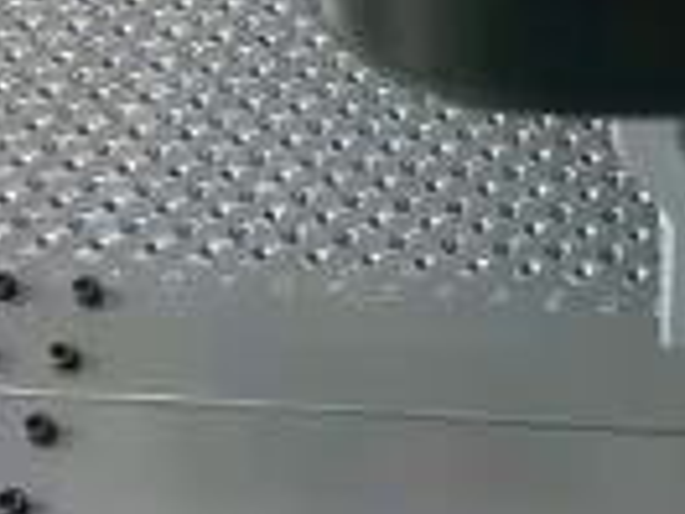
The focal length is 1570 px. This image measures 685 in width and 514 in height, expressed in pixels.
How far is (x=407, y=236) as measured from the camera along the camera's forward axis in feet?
1.971

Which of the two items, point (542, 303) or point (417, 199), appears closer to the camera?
point (542, 303)

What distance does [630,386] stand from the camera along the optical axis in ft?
1.786

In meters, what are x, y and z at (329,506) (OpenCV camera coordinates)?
(-0.004, 0.081, 0.523)

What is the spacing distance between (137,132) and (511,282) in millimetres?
168

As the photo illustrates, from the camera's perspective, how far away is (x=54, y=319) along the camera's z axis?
0.586 m

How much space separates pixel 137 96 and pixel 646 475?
0.888 feet

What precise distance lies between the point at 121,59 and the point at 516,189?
0.588ft

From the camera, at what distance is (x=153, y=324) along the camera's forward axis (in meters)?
0.581

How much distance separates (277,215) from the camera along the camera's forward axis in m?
0.613

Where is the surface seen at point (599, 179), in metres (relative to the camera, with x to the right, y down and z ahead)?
(0.100, -0.031, 0.613)

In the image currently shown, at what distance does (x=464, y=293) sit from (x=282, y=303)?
0.066m

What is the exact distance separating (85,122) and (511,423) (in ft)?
0.737

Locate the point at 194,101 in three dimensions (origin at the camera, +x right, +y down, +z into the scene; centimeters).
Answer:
(-5.9, -6.3, 66.0)

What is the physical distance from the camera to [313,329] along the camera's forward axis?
573mm

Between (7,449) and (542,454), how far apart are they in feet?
0.578

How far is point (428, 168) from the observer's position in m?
0.624

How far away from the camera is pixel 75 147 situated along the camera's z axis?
0.645 meters

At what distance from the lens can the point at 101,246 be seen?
61.0 cm
